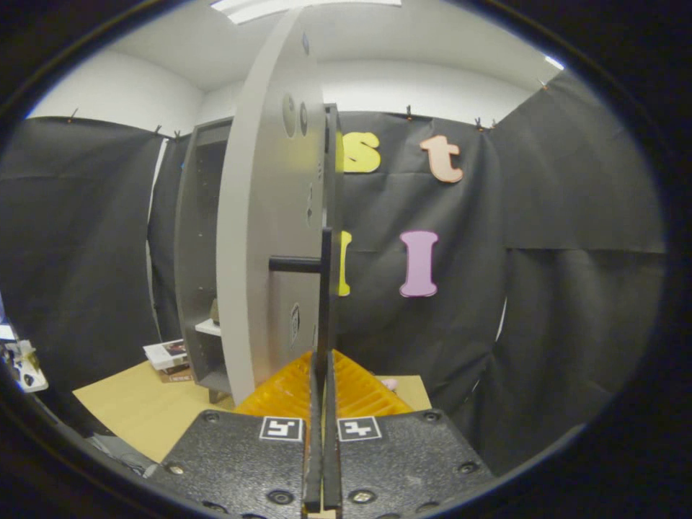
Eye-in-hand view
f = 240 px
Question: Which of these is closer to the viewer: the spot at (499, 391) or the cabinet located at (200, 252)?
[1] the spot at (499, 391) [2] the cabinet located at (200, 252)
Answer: 2

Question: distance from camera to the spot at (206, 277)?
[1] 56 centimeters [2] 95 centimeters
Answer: 1

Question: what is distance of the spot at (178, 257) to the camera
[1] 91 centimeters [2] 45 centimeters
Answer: 2

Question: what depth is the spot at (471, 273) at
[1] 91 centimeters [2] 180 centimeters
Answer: 1

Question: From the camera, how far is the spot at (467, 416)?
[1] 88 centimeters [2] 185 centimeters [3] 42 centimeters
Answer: 1

